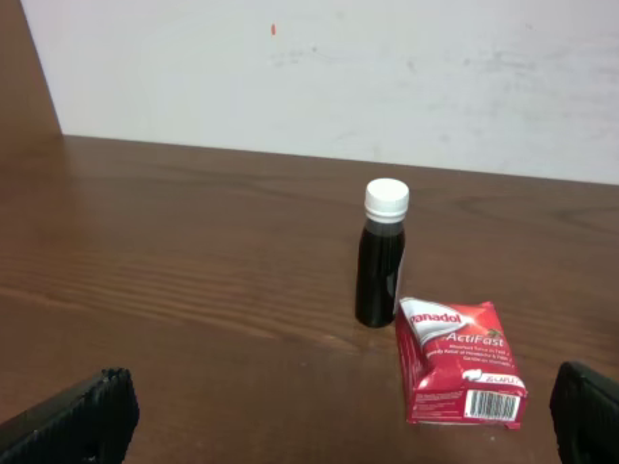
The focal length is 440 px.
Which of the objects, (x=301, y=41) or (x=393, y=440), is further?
(x=301, y=41)

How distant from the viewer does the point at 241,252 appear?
43.5 cm

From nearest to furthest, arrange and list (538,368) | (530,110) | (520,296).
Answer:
1. (538,368)
2. (520,296)
3. (530,110)

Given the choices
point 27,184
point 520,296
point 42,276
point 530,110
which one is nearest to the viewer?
point 520,296

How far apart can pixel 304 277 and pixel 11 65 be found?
1.774ft

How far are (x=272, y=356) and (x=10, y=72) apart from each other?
583 mm

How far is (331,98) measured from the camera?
0.582m

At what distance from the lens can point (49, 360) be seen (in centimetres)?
32.2

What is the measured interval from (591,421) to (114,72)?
2.310 feet

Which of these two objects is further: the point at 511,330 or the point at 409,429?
the point at 511,330

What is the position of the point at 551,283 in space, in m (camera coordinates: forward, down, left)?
(0.386, 0.047, -0.220)

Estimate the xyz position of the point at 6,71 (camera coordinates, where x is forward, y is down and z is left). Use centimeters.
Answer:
(62.0, -22.0, 41.4)

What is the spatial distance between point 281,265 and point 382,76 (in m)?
0.290

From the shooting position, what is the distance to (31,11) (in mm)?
622

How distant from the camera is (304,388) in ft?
0.972

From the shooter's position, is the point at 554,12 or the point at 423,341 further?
the point at 554,12

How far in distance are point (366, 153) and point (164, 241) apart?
0.300 meters

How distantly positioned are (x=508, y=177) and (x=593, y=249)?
17.4cm

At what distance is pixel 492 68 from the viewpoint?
513mm

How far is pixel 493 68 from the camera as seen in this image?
1.683 feet

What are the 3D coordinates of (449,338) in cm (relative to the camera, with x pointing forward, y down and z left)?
(27.9, 6.9, -9.0)

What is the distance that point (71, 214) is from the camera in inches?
19.81

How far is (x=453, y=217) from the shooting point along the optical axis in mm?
490
